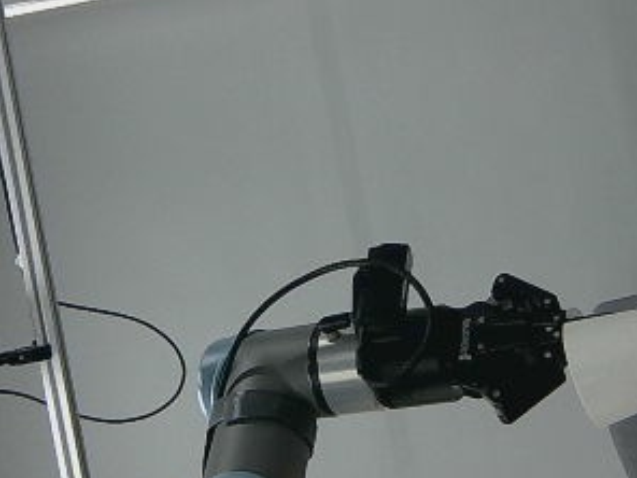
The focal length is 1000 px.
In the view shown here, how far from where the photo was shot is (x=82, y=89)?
105.32 inches

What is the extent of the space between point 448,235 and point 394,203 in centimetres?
16.4

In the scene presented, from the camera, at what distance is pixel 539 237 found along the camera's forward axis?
2.594 meters

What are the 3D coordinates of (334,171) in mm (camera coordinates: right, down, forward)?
(42, -178, 2626)

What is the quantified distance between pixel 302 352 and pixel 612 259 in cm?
194.1

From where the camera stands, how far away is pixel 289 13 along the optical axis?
2.611m

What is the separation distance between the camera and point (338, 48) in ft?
8.549

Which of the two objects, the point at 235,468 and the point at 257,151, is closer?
the point at 235,468

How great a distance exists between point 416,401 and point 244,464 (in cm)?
14.2

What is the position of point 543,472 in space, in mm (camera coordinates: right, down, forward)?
(560, 580, 2520)

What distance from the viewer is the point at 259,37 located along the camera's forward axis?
2.622 metres

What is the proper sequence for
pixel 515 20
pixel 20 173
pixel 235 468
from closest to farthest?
pixel 235 468, pixel 20 173, pixel 515 20

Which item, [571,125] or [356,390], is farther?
[571,125]

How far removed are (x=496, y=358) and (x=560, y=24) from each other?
76.86 inches

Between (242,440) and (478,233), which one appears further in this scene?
(478,233)

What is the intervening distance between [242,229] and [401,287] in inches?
74.25

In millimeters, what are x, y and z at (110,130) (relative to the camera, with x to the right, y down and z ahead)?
(-549, -289, 2675)

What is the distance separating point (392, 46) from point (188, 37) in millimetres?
541

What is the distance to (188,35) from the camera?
2639 mm

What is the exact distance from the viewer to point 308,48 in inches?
102.87

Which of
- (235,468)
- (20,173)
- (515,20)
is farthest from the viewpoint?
(515,20)

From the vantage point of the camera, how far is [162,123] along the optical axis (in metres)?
2.660

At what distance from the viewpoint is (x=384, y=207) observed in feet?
8.600
